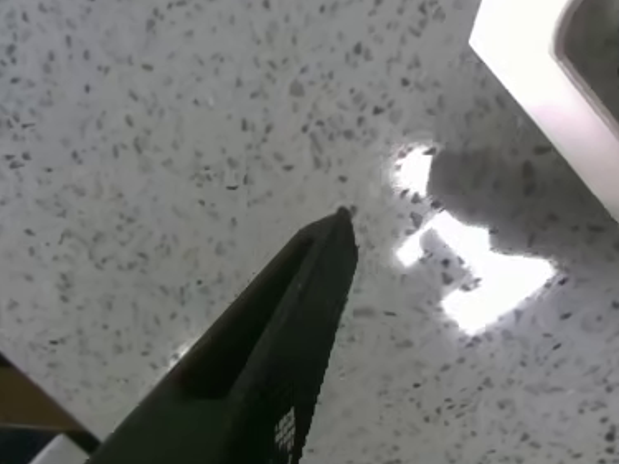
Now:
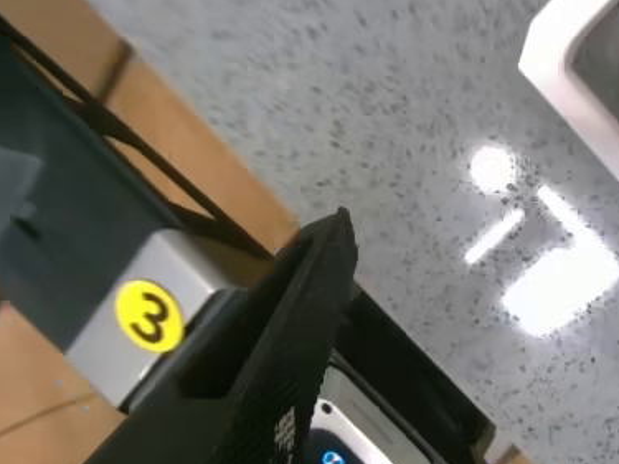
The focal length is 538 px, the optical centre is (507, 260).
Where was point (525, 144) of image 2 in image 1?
hidden
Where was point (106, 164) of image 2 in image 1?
out of view
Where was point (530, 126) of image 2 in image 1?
hidden
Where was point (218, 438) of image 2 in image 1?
on the gripper
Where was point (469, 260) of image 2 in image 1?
hidden
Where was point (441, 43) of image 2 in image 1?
[180, 195]
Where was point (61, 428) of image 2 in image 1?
out of view
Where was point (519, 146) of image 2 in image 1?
hidden
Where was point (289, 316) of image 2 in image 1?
on the gripper
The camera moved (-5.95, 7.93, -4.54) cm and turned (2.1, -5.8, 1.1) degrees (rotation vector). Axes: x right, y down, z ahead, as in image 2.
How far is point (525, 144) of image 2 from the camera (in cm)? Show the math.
Match in image 1: hidden, so can't triangulate
Estimated depth ~ 23.1 cm
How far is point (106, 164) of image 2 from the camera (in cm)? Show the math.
Match in image 1: out of view, so can't triangulate
Estimated depth ~ 32.8 cm
